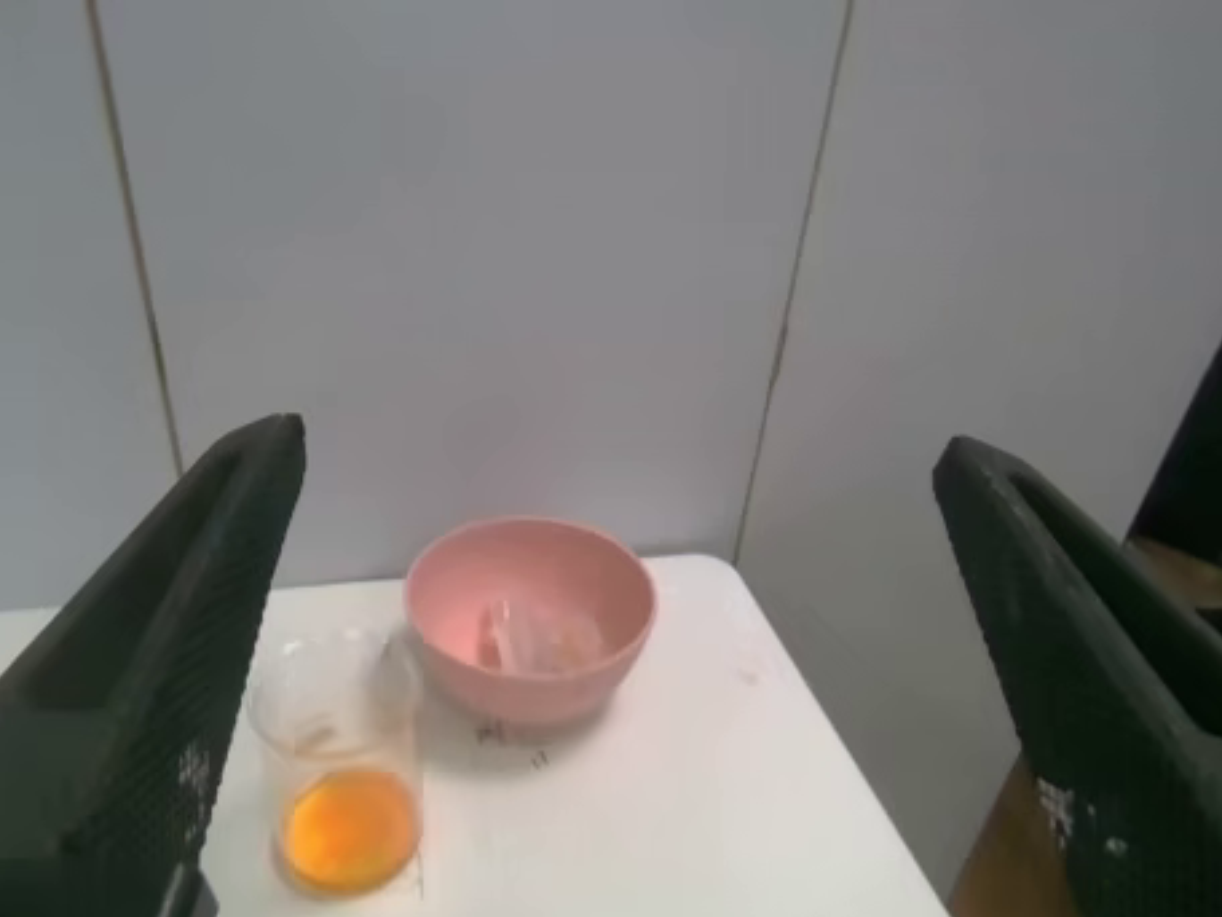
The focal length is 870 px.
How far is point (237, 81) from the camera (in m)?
0.439
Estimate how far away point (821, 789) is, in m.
0.497
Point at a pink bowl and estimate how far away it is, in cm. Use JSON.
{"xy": [548, 564], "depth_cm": 56.9}
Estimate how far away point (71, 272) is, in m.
0.471
